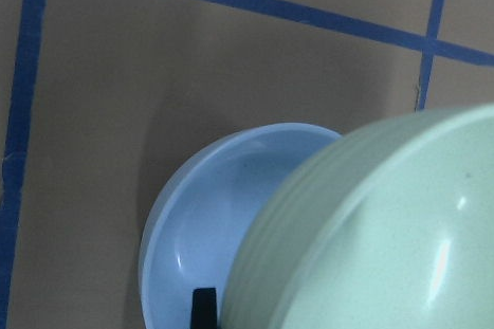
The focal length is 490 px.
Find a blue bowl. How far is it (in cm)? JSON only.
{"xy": [205, 209], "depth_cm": 25.5}
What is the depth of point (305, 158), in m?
0.25
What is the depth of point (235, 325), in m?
0.12
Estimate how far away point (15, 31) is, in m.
0.22
